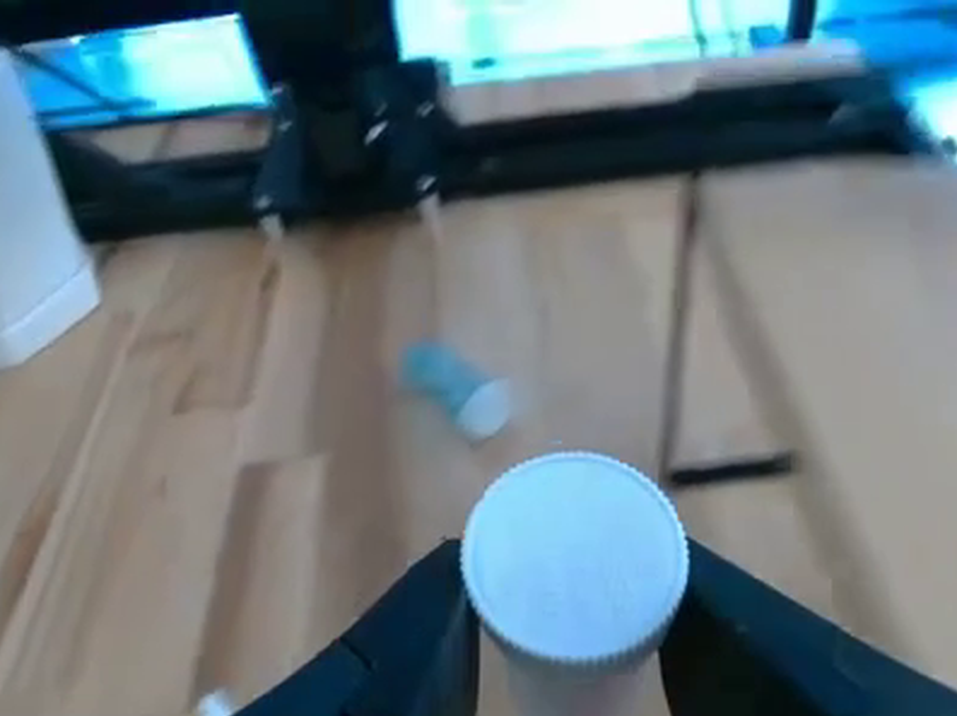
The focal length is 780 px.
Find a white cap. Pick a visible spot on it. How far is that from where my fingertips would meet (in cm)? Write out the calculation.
Where the fingertips would meet: at (578, 566), depth ≈ 10.9 cm
White cap: at (572, 533), depth ≈ 8.8 cm
Ahead = object depth - fingertip depth = 8.8 - 10.9 = -2.1 cm
Right of the fingertips ≈ -0.3 cm
Down from the fingertips ≈ -0.7 cm
Straight-line distance = √(ahead² + right² + down²) = √((-2.1)² + (-0.3)² + (-0.7)²) = 2.2 cm
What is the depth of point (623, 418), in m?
0.381
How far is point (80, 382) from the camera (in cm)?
43.6
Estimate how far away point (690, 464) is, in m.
0.359
